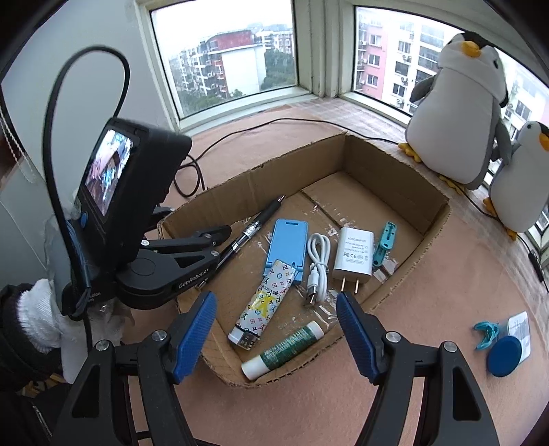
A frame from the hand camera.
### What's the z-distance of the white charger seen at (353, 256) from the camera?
Roughly 18.3 centimetres.

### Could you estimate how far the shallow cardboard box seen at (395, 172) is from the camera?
It's roughly 21.7 centimetres from the lens.

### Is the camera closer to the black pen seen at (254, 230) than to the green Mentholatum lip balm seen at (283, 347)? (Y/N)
N

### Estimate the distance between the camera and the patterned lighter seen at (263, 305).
It's roughly 16.9 centimetres from the lens.

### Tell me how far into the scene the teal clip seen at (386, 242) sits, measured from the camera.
It's about 18.3 centimetres away.

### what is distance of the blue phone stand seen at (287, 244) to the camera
Depth: 21.8 centimetres.

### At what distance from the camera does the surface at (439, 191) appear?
About 17.3 centimetres.

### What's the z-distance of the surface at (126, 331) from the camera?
17.9 centimetres, roughly.

